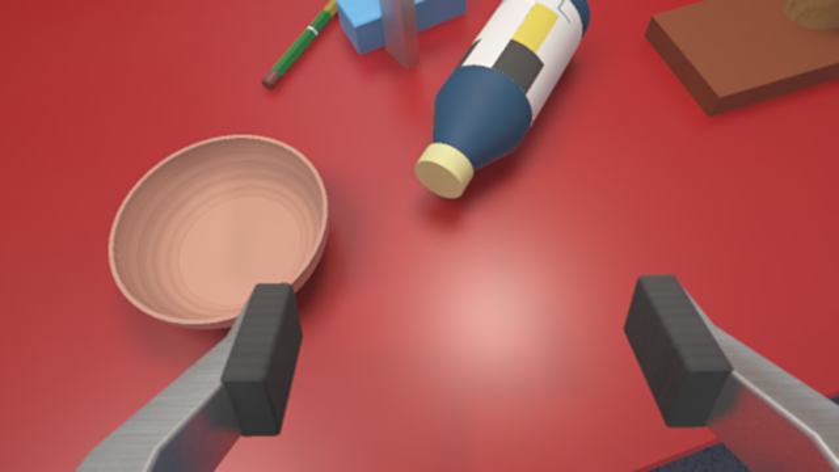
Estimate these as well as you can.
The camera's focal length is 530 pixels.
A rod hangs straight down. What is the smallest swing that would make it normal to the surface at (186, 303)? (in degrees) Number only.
38

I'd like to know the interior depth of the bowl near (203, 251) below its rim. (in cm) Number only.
3

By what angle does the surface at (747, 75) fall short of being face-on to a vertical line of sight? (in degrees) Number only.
0

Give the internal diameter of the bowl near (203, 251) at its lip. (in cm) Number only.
11

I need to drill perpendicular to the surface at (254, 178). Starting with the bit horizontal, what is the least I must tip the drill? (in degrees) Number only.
49

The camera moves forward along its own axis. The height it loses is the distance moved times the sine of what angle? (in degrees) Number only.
60

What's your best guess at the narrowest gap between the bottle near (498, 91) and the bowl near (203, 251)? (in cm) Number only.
5

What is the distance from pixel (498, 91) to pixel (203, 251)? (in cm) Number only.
19

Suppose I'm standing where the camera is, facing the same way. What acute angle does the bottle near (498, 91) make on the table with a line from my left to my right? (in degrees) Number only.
60

